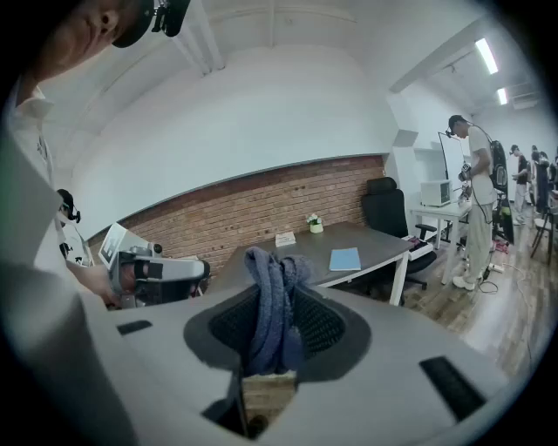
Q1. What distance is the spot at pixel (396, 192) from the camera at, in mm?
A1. Looks like 1118 mm.

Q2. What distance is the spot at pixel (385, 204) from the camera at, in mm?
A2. Looks like 1147 mm.

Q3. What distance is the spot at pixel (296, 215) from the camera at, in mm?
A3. Looks like 1307 mm.

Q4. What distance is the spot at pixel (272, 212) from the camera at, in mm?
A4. Looks like 1293 mm.

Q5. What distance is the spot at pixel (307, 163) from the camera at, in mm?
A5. Looks like 1236 mm.

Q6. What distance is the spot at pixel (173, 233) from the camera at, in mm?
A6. Looks like 1272 mm.

